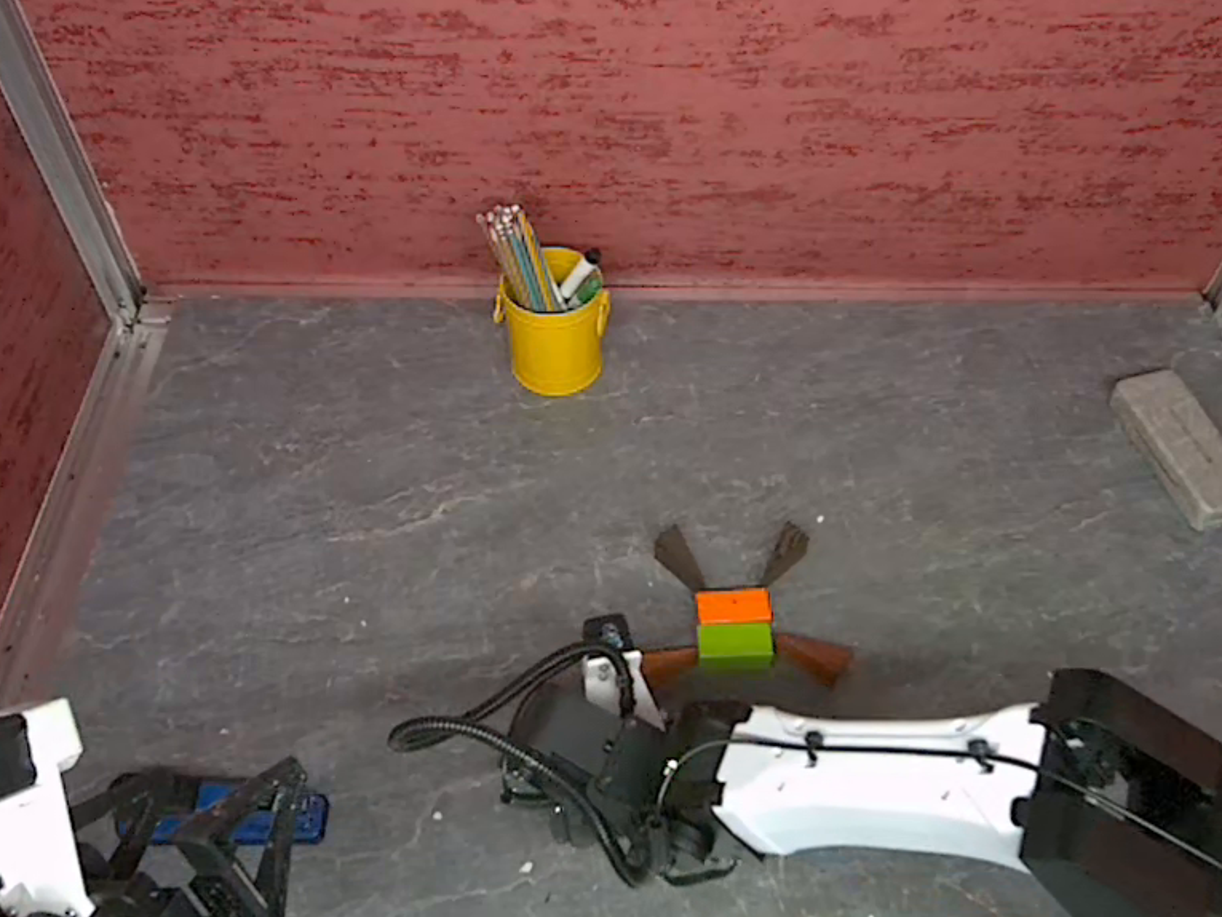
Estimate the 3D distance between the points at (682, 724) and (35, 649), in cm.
65.0
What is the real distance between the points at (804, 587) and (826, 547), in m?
0.05
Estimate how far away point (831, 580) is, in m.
1.02
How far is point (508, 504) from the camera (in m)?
1.07
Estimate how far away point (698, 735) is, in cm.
64.2
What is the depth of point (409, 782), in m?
0.90
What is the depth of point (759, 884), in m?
0.85
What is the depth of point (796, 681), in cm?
95.9
